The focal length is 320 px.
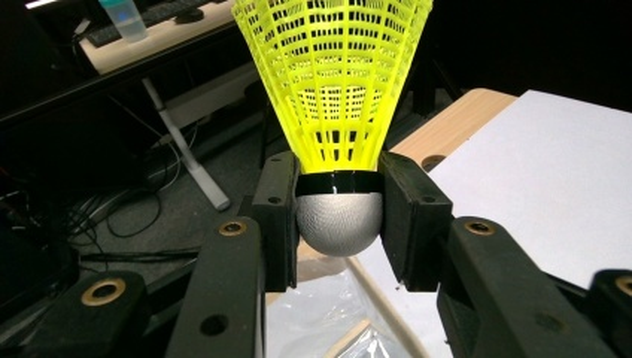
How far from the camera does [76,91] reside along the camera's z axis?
2.490 ft

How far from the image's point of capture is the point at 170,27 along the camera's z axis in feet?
3.465

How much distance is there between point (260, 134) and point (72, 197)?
96.2 centimetres

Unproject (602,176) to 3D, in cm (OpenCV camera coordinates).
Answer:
(37.9, -0.3, 42.4)

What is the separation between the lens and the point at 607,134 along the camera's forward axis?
18.72 inches

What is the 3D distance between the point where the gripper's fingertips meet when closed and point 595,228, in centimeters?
41.3

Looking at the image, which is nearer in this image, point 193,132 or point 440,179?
point 440,179

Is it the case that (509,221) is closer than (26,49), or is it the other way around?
(509,221)

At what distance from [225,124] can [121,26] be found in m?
1.027

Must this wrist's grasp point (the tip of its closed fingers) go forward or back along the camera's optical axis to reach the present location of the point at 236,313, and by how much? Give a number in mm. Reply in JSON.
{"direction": "back", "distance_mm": 60}

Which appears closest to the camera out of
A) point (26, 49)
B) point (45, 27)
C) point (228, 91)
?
point (26, 49)

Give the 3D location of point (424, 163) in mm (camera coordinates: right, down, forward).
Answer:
(178, -26, 534)

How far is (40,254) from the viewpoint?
1184mm

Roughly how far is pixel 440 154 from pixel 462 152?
0.145ft

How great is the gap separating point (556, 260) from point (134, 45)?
1165mm

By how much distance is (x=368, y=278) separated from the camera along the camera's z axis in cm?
16.3

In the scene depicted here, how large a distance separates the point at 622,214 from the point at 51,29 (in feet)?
5.498

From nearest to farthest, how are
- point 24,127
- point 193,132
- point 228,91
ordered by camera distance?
point 24,127 → point 228,91 → point 193,132

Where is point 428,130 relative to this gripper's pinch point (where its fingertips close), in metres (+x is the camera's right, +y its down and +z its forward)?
(0.197, -0.091, 0.483)

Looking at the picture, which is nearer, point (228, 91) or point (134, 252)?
point (134, 252)

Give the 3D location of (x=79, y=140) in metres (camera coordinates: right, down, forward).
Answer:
(-0.980, -0.158, 1.330)

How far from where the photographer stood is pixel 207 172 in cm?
168.4

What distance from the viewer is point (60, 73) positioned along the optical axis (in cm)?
116.6

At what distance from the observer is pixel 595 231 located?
14.60 inches

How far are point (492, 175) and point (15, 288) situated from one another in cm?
157.8

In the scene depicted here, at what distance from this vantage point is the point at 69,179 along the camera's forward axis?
56.90 inches

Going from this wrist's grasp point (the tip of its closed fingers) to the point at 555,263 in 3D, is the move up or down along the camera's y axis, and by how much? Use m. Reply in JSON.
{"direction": "down", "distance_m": 0.091}
